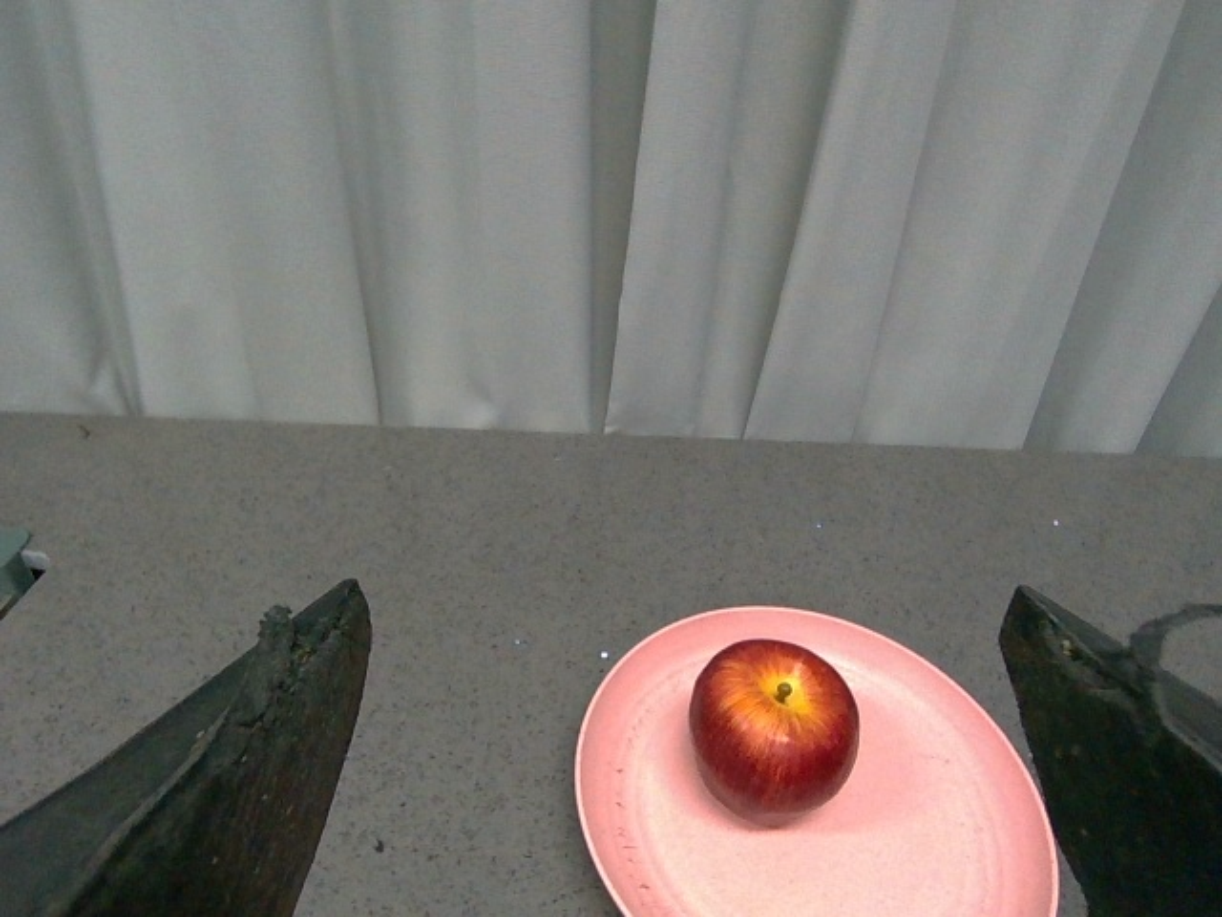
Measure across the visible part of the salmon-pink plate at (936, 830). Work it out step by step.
Physical span ≈ 22.3 cm
Edge pixels: (577, 762), (1020, 762)
Apparent span = 1020 - 577 = 443 px
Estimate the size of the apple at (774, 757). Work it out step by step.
Physical span ≈ 8.4 cm
Edge pixels: (774, 640), (774, 826)
Apparent span = 826 - 640 = 186 px
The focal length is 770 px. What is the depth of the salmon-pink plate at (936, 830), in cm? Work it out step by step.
Distance from the camera = focal length * physical span / apparent span = 770 * 22.3 / 443 = 38.8 cm
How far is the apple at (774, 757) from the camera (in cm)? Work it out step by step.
Distance from the camera = focal length * physical span / apparent span = 770 * 8.4 / 186 = 34.8 cm
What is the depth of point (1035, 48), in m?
0.526
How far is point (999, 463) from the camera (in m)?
0.685
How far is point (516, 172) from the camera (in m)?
0.557
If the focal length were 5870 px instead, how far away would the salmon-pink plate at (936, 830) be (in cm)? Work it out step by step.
Distance from the camera = focal length * physical span / apparent span = 5870 * 22.3 / 443 = 295.5 cm
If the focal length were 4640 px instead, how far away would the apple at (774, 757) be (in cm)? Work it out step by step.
Distance from the camera = focal length * physical span / apparent span = 4640 * 8.4 / 186 = 209.5 cm
